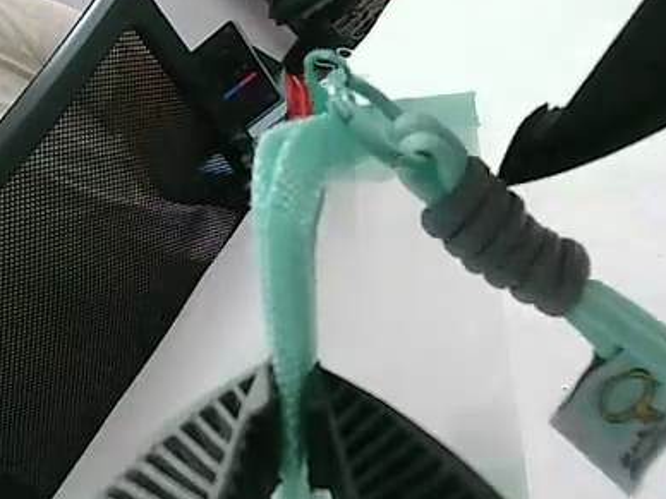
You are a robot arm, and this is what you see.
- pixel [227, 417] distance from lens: 11.7 cm
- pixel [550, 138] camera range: 13.5 cm
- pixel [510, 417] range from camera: 32.0 cm
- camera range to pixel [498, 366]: 33.8 cm
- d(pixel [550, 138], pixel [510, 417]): 20.8 cm
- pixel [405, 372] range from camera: 36.4 cm
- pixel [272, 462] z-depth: 12.1 cm
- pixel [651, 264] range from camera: 31.1 cm
